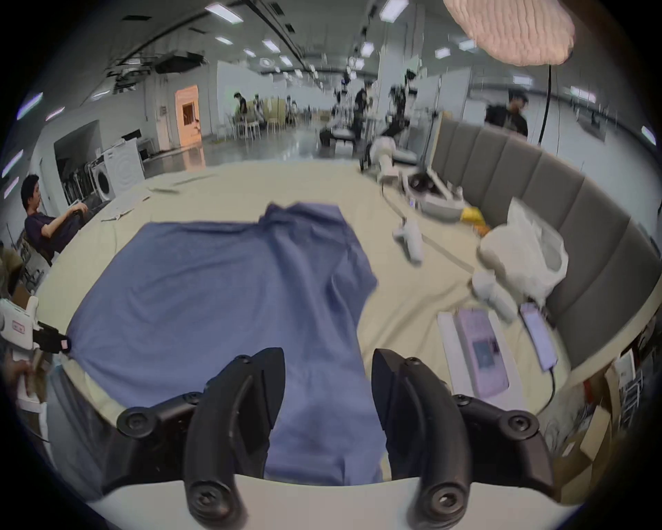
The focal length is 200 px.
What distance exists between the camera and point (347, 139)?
3223 mm

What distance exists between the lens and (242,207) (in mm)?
503

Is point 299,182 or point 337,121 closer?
point 299,182

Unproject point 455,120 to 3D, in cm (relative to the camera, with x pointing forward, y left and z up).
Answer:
(62.3, -57.6, 67.1)

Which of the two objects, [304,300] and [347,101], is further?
[347,101]

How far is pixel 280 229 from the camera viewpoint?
0.402 metres

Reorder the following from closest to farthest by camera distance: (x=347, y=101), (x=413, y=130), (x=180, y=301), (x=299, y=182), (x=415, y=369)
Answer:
(x=415, y=369) < (x=180, y=301) < (x=299, y=182) < (x=347, y=101) < (x=413, y=130)

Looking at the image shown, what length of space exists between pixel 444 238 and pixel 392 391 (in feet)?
1.592

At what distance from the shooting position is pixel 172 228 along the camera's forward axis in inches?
16.34

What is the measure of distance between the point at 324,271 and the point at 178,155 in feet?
19.980

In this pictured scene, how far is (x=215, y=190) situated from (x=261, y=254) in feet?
1.439

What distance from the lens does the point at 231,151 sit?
3303mm

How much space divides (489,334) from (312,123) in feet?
22.110

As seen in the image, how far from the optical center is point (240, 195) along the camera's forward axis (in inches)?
22.07

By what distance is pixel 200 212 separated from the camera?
0.479 metres

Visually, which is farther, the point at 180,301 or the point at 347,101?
the point at 347,101

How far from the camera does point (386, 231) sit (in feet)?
1.501

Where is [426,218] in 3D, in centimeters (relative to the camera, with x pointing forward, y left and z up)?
(52.8, -28.4, 13.9)

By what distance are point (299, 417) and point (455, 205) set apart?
0.623 m

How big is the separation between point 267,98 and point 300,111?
1.183 metres

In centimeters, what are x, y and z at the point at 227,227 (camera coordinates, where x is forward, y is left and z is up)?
(42.2, 25.0, 9.1)

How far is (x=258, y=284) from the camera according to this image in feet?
1.041

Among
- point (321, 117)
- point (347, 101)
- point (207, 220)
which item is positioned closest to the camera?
point (207, 220)
